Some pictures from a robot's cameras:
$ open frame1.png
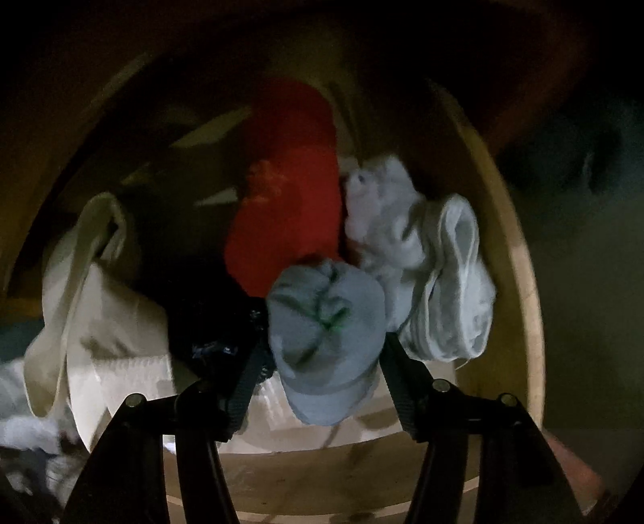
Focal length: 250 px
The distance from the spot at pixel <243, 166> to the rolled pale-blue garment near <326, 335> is 127mm.
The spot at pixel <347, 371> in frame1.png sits 80mm from the camera.
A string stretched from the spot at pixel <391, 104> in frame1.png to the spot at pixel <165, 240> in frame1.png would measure 185mm.
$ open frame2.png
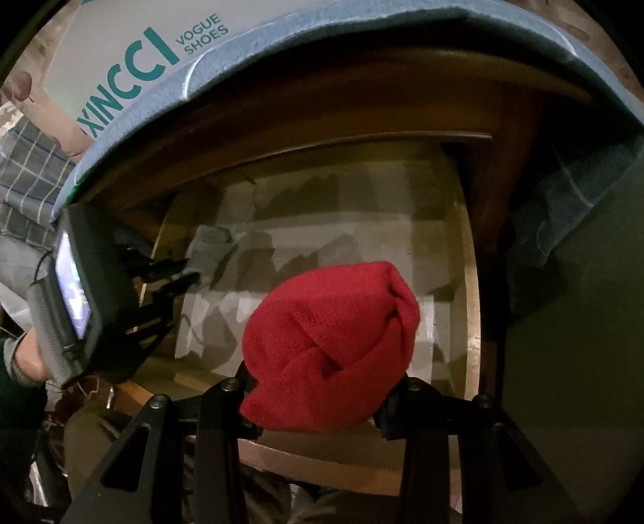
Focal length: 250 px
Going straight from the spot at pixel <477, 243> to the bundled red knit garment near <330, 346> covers 224mm.
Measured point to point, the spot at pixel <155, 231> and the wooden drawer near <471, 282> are 376mm apart.
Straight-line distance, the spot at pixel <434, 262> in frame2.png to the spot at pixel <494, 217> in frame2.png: 77mm.
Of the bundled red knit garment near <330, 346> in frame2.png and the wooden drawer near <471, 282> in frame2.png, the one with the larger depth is the wooden drawer.
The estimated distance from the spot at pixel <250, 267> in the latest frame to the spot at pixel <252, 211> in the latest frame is 84mm.
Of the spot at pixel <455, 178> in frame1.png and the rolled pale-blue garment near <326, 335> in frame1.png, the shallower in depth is the rolled pale-blue garment near <326, 335> in frame1.png.
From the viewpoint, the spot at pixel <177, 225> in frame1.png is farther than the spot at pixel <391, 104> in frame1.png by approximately 30mm.
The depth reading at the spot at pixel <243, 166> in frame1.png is 149mm.
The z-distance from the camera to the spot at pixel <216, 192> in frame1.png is 152mm.
